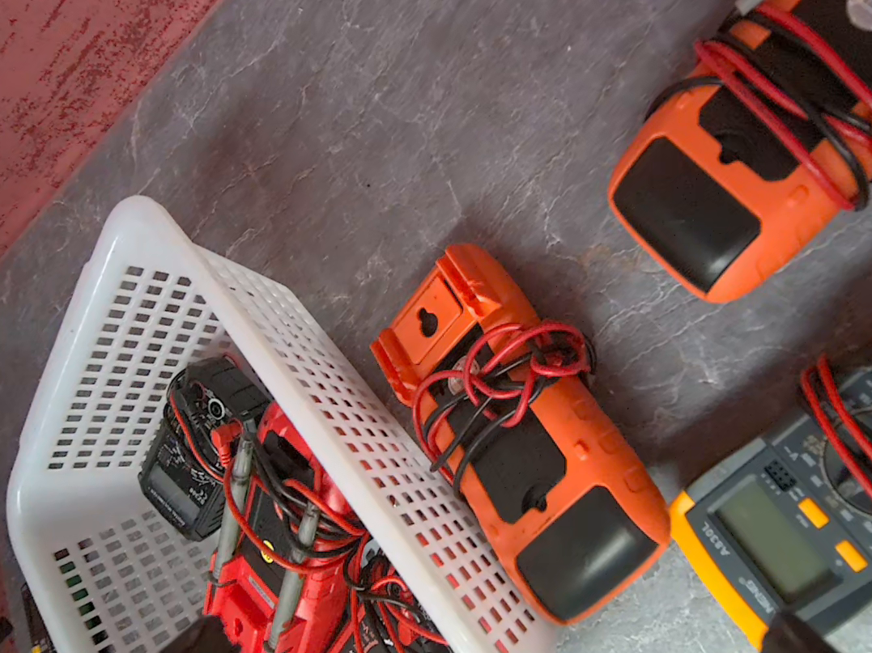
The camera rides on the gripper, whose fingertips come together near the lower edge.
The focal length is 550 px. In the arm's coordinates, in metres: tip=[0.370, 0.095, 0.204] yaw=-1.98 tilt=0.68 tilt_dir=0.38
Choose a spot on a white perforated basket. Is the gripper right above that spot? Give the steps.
White perforated basket: at (165, 300)
Spot straight below the gripper: (690, 451)
Error right in the image ≈ -0.300 m
Error up in the image ≈ 0.071 m
Image right, in the arm's axes = (cos(yaw), sin(yaw)) = (cos(-1.98), sin(-1.98)) = (-0.398, -0.917)
Image up, in the arm's axes = (-sin(yaw), cos(yaw)) = (0.917, -0.398)
Move = error right × image right + error up × image up = -0.300 × (-0.398, -0.917) + 0.071 × (0.917, -0.398) = (0.185, 0.247) m
New position = tip + move = (0.370, 0.095) + (0.185, 0.247) = (0.555, 0.342) m
Length of the move = √(0.185² + 0.247²) = 0.309 m
Lined up (within 0.02 m)? 0.309 ≥ 0.02, so no
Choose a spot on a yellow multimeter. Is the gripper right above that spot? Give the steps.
Yellow multimeter: at (834, 506)
Spot straight below the gripper: (690, 451)
Error right in the image ≈ 0.056 m
Error up in the image ≈ -0.007 m
Image right, in the arm's axes = (cos(yaw), sin(yaw)) = (cos(-1.98), sin(-1.98)) = (-0.398, -0.917)
Image up, in the arm's axes = (-sin(yaw), cos(yaw)) = (0.917, -0.398)
Move = error right × image right + error up × image up = 0.056 × (-0.398, -0.917) + (-0.007) × (0.917, -0.398) = (-0.029, -0.049) m
New position = tip + move = (0.370, 0.095) + (-0.029, -0.049) = (0.341, 0.046) m
Length of the move = √((-0.029)² + (-0.049)²) = 0.057 m
Lined up (within 0.02 m)? 0.057 ≥ 0.02, so no
